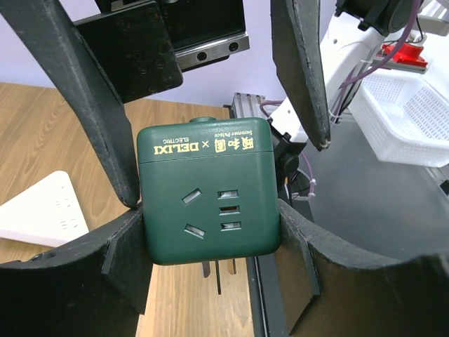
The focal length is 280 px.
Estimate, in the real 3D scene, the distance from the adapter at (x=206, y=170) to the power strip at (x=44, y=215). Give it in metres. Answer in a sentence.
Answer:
distance from the adapter at (x=206, y=170) to the power strip at (x=44, y=215) is roughly 0.405 m
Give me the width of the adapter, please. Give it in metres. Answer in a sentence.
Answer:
The physical width of the adapter comes out to 0.054 m.
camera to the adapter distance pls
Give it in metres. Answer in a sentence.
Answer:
The distance between the lens and the adapter is 0.109 m.
